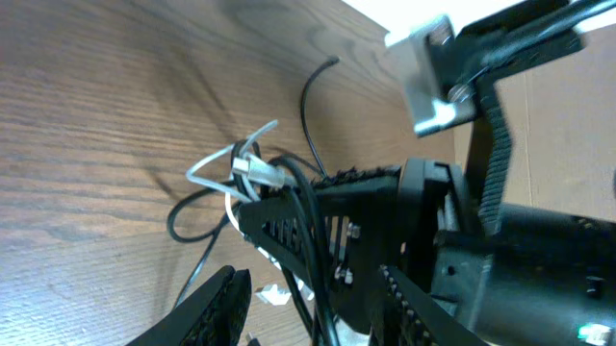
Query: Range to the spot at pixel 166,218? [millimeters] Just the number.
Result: 300
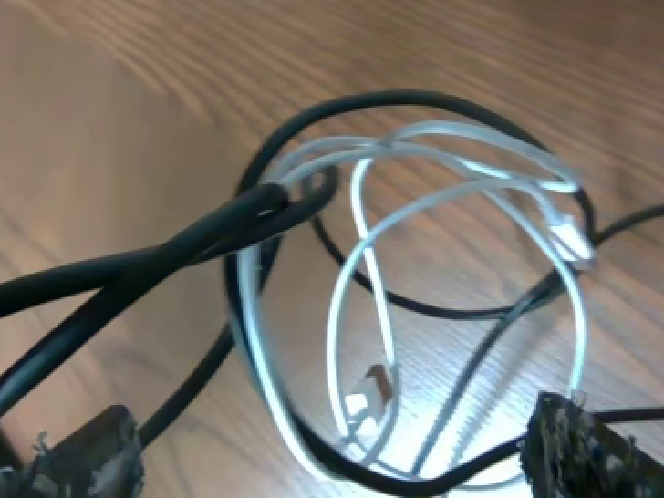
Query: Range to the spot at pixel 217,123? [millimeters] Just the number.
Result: 433
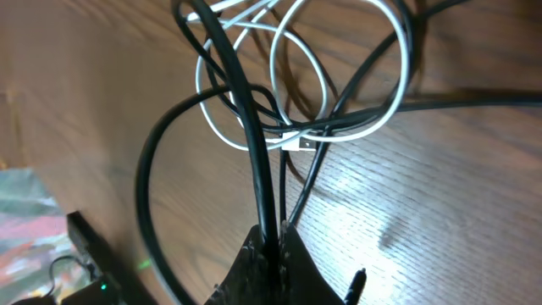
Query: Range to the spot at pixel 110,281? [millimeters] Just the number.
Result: 443
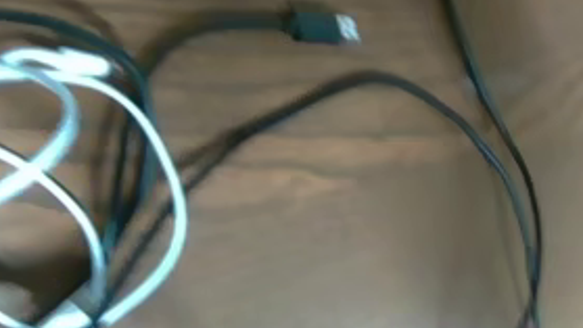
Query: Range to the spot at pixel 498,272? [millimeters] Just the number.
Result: 460
